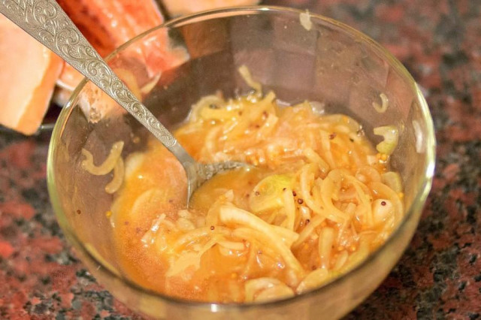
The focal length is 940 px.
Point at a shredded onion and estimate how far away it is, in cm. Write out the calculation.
Position in the image: (105, 164)
Endpoints: (84, 168), (122, 147)
Apparent span = √((122 - 84)² + (168 - 147)²) = 43 px
Physical span ≈ 1.7 cm
Depth = focal length × physical span / apparent span = 940 × 1.7 / 43 = 37.2 cm
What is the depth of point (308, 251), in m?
0.335
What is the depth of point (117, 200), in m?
0.369
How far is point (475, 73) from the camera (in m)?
0.430
